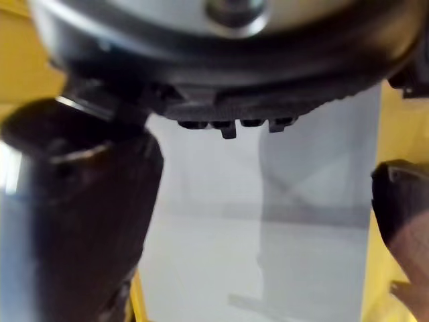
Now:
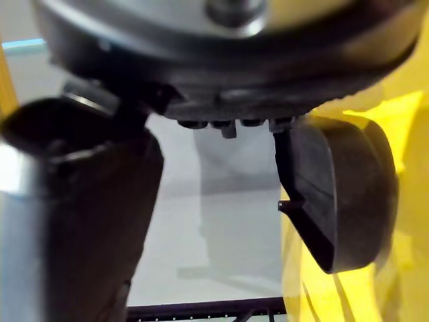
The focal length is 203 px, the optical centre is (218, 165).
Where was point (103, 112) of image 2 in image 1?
on the gripper
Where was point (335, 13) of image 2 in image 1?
on the gripper
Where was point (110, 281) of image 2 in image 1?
on the gripper
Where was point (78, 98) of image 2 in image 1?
moved
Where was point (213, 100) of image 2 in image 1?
on the gripper
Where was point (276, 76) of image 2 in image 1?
on the gripper
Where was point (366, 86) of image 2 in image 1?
on the gripper
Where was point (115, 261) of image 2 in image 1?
on the gripper
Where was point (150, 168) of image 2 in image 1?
on the gripper
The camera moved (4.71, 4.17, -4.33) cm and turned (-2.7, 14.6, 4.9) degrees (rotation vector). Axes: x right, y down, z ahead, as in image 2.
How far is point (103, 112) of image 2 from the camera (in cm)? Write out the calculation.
Same point in image 1: it moves with the camera, so can't triangulate
Depth ≈ 5.2 cm
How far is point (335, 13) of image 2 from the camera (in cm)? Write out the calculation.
Same point in image 1: it moves with the camera, so can't triangulate
Depth ≈ 4.3 cm
